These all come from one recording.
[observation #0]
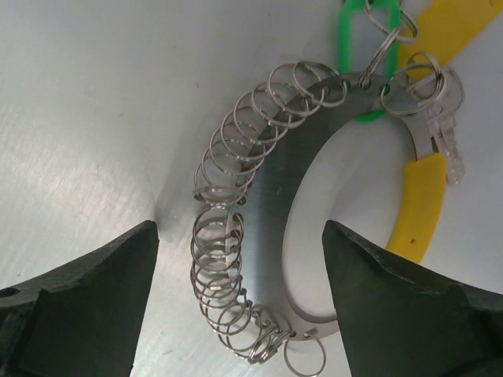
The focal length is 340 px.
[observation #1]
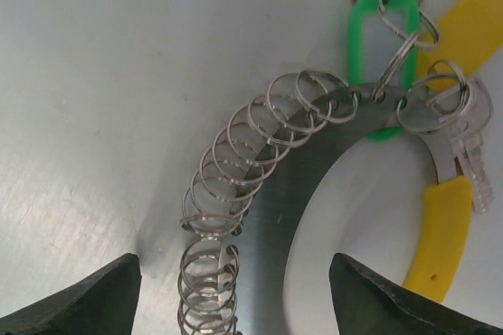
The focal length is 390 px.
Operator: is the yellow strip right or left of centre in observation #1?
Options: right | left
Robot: right
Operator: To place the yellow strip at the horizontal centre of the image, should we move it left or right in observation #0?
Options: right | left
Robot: left
